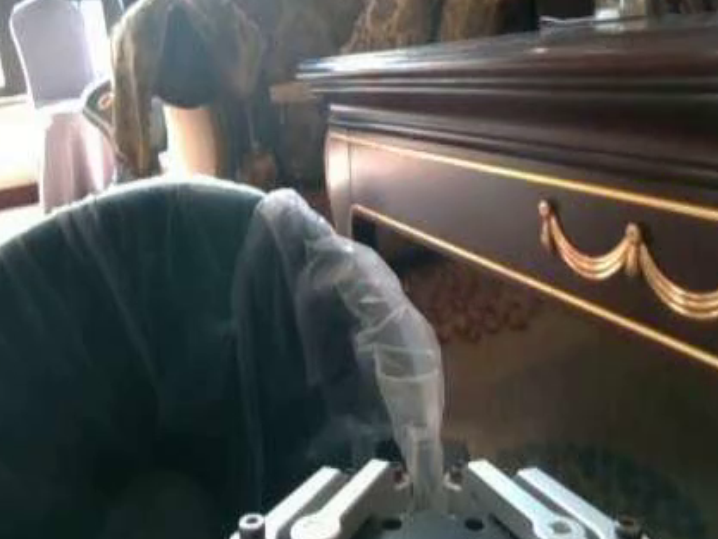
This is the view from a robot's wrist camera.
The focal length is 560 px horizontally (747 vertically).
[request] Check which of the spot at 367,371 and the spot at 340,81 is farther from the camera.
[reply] The spot at 340,81 is the more distant one.
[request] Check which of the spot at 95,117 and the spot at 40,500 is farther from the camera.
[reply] The spot at 95,117 is the more distant one.
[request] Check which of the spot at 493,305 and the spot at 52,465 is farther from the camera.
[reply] The spot at 493,305 is the more distant one.
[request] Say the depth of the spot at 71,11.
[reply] I'd say 339.1cm.
